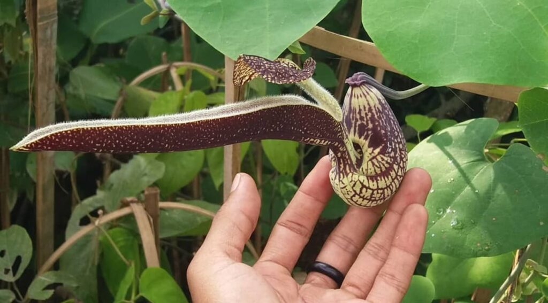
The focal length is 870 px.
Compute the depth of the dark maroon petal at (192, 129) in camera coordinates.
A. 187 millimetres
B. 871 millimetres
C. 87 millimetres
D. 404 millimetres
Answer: D.
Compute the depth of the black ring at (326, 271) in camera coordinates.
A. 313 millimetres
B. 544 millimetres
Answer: B.
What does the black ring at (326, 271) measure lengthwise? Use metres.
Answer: 0.023 metres
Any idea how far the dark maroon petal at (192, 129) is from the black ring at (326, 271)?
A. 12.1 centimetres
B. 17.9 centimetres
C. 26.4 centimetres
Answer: B.
